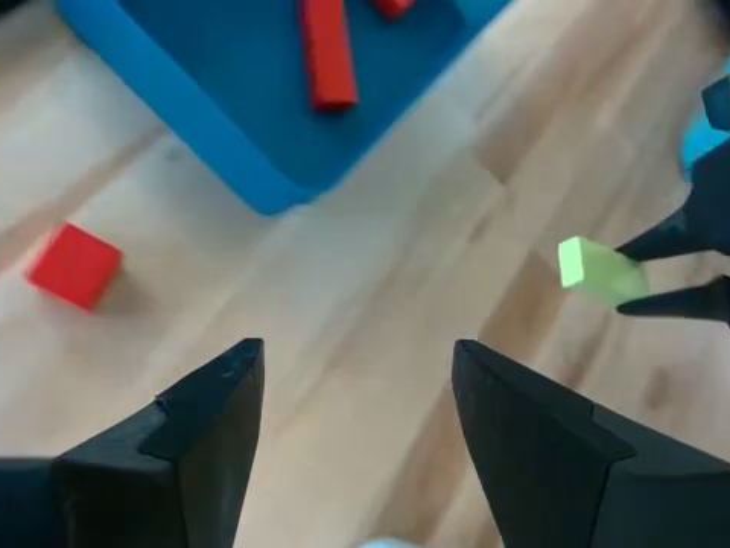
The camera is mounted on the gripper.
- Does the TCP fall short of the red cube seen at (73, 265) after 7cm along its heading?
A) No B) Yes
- B
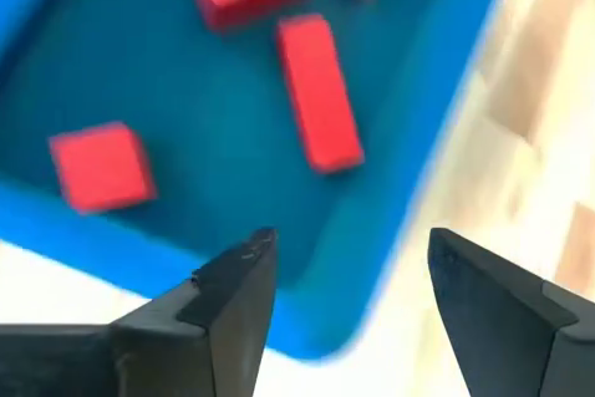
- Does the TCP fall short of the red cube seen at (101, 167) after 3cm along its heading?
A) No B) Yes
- B
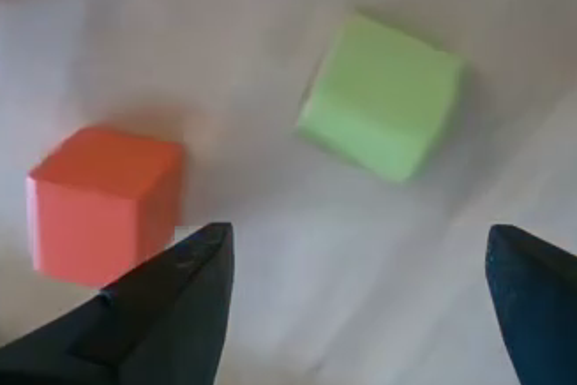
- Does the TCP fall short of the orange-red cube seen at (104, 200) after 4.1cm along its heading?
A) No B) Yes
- A
